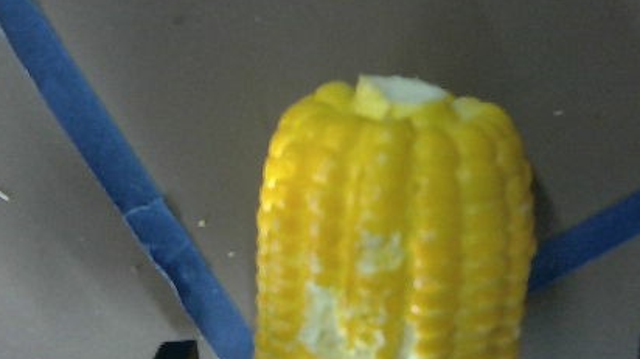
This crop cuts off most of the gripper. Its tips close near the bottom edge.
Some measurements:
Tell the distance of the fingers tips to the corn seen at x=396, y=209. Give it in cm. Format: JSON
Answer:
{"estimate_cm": 6.1}
